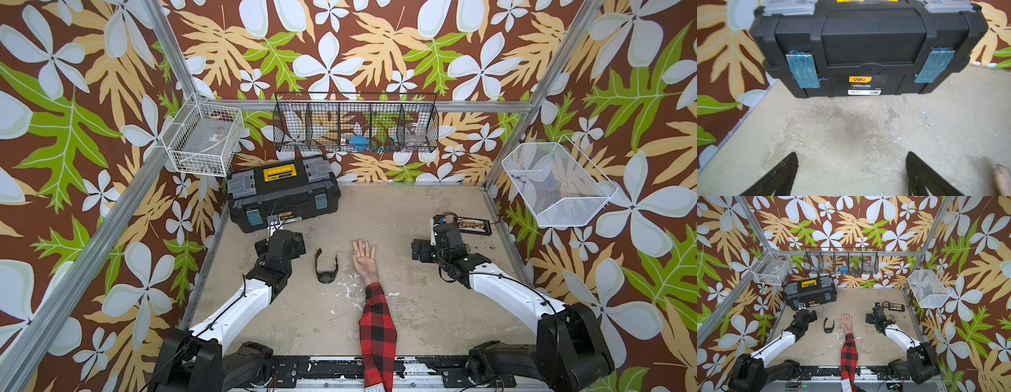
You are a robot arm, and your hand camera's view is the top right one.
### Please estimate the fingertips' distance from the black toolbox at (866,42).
6.3 in

